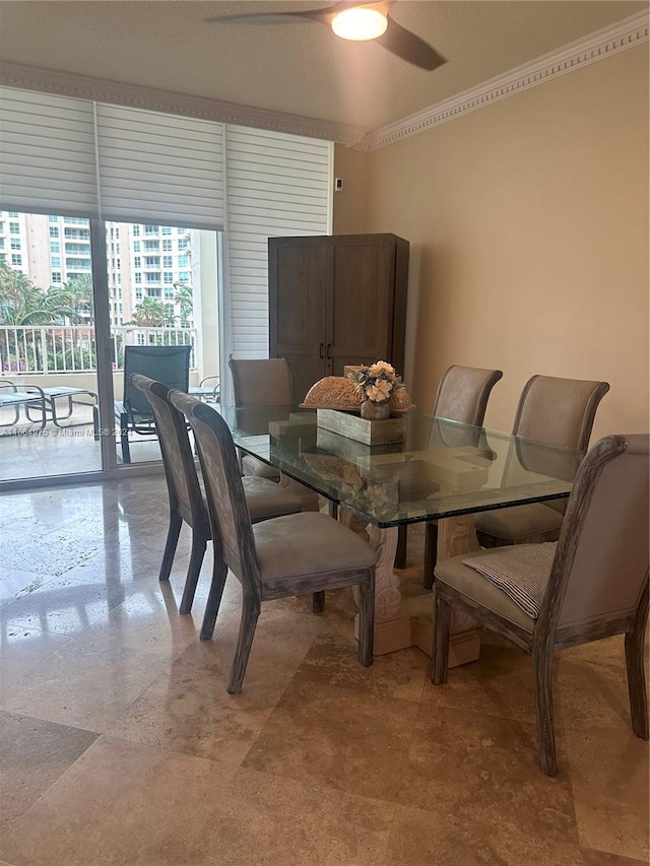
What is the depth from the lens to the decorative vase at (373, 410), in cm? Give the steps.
Opposite edges: (360, 410), (390, 410)
True size parallel to the image plane ~ 13.3 cm
Apparent size = 390 - 360 = 30 px
Focal length ~ 590 px
Depth = focal length * true size / apparent size = 590 * 13.3 / 30 = 261.6 cm
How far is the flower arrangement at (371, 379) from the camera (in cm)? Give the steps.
Opposite edges: (355, 388), (400, 377)
True size parallel to the image plane ~ 20.3 cm
Apparent size = sqrt((400 - 355)**2 + (388 - 377)**2) = 46 px
Depth = focal length * true size / apparent size = 590 * 20.3 / 46 = 260.4 cm
